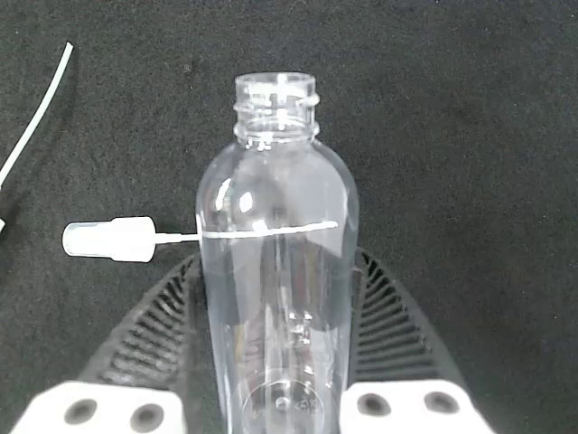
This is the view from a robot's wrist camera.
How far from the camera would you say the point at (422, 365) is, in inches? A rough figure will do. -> It's roughly 3 in from the lens.
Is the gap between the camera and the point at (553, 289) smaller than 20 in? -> yes
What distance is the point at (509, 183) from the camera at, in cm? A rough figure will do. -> I'd say 21 cm.
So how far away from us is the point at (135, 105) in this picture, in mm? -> It's about 229 mm away.
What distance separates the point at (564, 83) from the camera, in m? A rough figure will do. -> It's roughly 0.22 m from the lens.
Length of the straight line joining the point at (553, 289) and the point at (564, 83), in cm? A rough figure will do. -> ~11 cm
